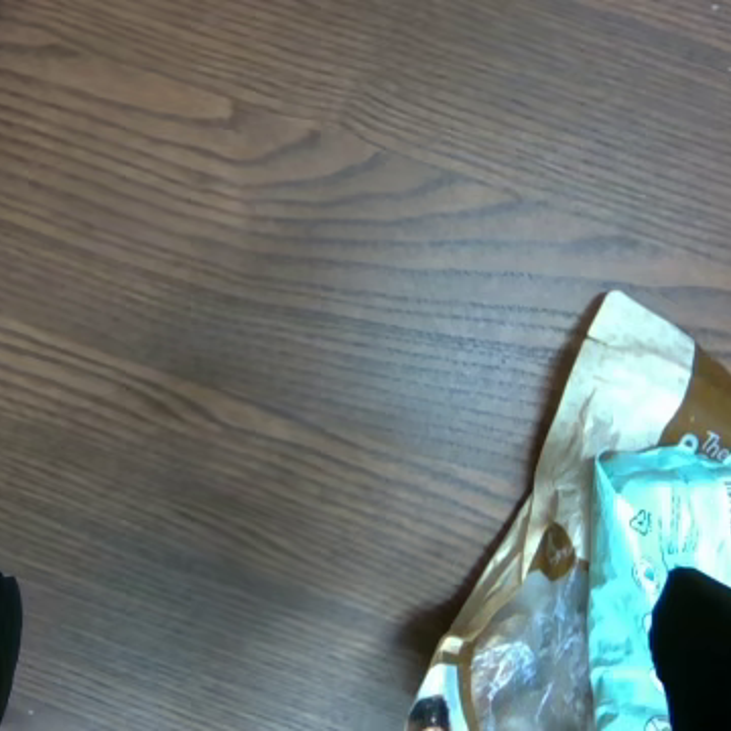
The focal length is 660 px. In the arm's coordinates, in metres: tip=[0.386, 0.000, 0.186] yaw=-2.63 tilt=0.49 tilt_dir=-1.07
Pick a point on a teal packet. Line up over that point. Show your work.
Teal packet: at (683, 510)
Where the gripper would land: (318, 459)
Offset right in the image ≈ 0.133 m
Offset up in the image ≈ -0.013 m
Image right, in the arm's axes = (cos(yaw), sin(yaw)) = (cos(-2.63), sin(-2.63)) = (-0.872, -0.490)
Image up, in the arm's axes = (-sin(yaw), cos(yaw)) = (0.490, -0.872)
Move = offset right × image right + offset up × image up = 0.133 × (-0.872, -0.490) + (-0.013) × (0.490, -0.872) = (-0.122, -0.054) m
New position = tip + move = (0.386, 0.000) + (-0.122, -0.054) = (0.264, -0.054) m
Length of the move = √((-0.122)² + (-0.054)²) = 0.133 m
Lined up already (within 0.02 m)? 0.133 ≥ 0.02, so no
